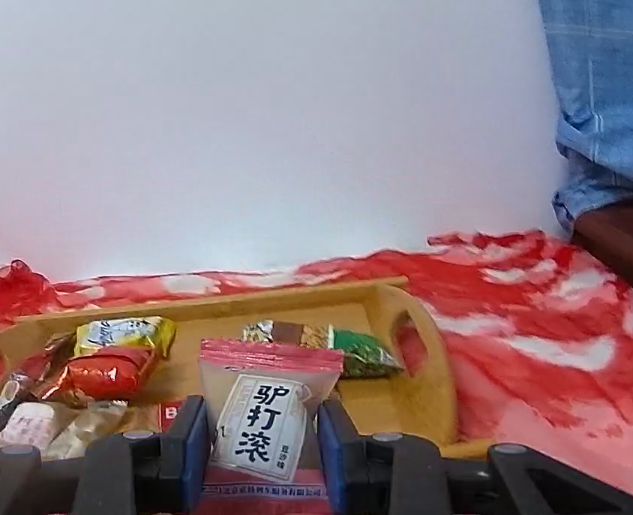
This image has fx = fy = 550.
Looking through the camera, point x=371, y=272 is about 24.7 inches away.
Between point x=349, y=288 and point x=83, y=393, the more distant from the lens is point x=349, y=288.
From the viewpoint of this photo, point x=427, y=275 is 23.7 inches away.
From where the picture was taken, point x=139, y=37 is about 26.0 inches away.
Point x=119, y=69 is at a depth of 26.5 inches.
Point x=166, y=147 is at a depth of 27.9 inches.
